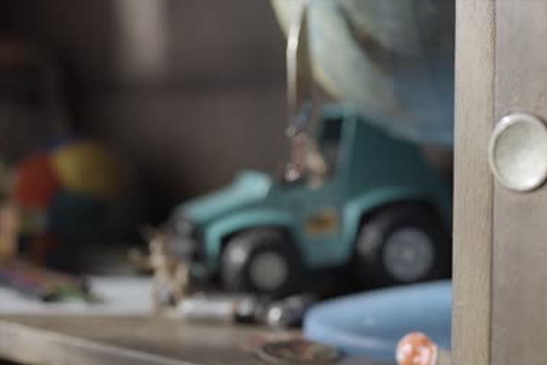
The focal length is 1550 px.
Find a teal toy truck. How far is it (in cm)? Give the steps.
Position in the image: (324, 216)
Opposite edges: (171, 245), (449, 193)
Apparent size = √((449 − 171)² + (245 − 193)²) = 283 px
Real size ≈ 15.6 cm
Distance from the camera = focal length × real size ÷ apparent size = 1550 × 15.6 ÷ 283 = 85.4 cm
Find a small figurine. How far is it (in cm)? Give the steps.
Position in the image: (162, 270)
Opposite edges: (145, 231), (177, 304)
Apparent size = √((177 − 145)² + (304 − 231)²) = 80 px
Real size ≈ 4.2 cm
Distance from the camera = focal length × real size ÷ apparent size = 1550 × 4.2 ÷ 80 = 81.4 cm
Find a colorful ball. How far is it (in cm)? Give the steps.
Position in the image: (68, 196)
Opposite edges: (28, 252), (103, 147)
Apparent size = √((103 − 28)² + (252 − 147)²) = 129 px
Real size ≈ 8.5 cm
Distance from the camera = focal length × real size ÷ apparent size = 1550 × 8.5 ÷ 129 = 102.1 cm
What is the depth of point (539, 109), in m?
0.546
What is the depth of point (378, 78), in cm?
69.2
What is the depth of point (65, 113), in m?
1.213
